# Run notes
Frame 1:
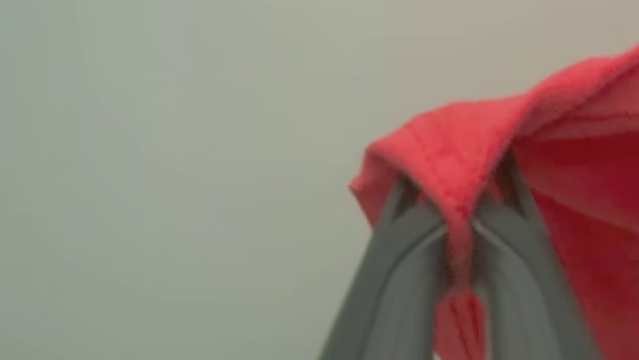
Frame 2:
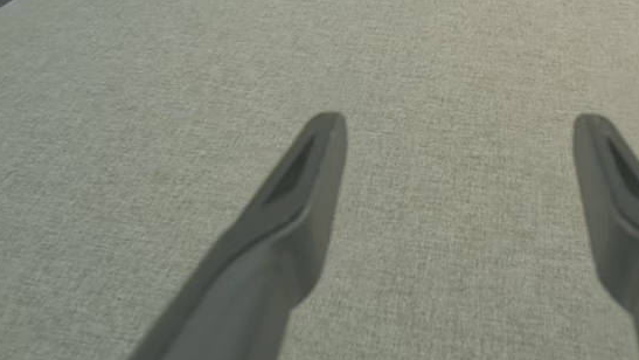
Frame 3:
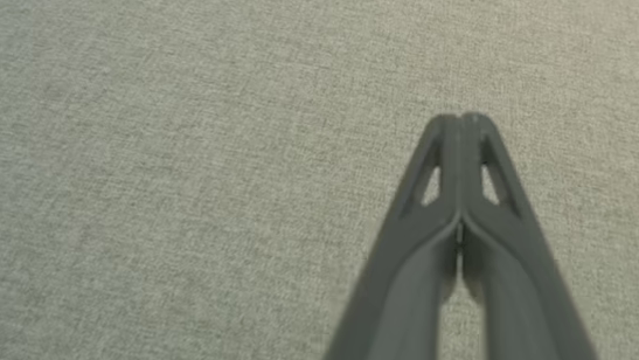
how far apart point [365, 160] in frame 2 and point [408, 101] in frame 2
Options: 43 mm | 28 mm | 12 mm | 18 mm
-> 43 mm
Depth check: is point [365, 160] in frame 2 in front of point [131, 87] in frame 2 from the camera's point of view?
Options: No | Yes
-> Yes
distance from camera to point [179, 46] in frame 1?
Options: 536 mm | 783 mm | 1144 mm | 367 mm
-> 367 mm
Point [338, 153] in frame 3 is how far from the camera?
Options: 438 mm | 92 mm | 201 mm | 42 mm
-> 201 mm
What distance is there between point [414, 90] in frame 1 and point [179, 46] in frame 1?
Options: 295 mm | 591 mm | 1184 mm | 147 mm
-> 147 mm
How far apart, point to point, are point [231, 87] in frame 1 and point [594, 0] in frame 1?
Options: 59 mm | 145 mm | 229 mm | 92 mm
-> 229 mm
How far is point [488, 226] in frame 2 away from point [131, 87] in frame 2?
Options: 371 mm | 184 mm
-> 184 mm
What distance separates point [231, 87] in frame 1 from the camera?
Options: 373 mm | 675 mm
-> 373 mm
